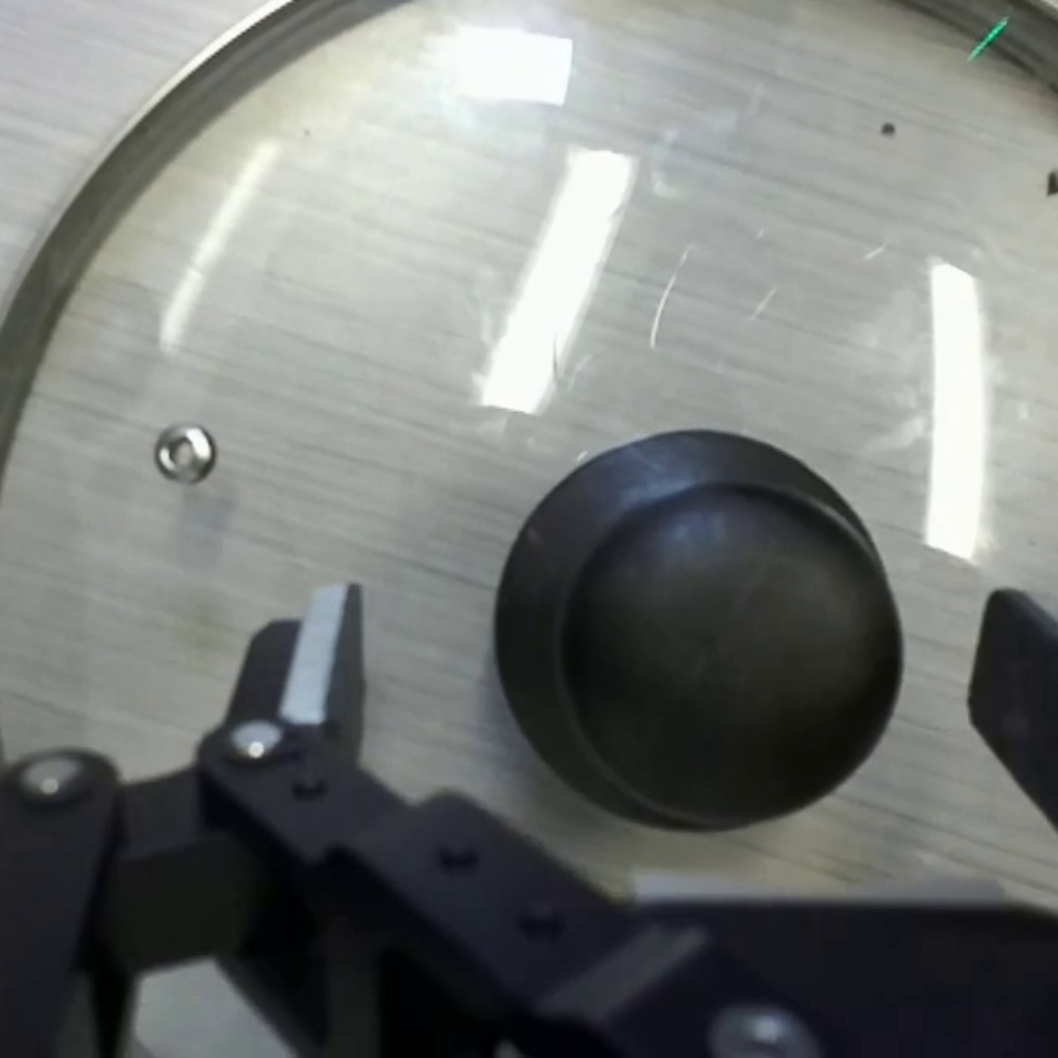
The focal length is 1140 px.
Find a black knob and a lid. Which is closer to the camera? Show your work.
Black knob: pixel (695, 625), depth ≈ 15.5 cm
Lid: pixel (570, 198), depth ≈ 21.1 cm
Depths: 15.5 < 21.1
Closer: black knob
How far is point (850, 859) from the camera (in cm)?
20.6
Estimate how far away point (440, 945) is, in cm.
8.5
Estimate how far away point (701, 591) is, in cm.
15.5
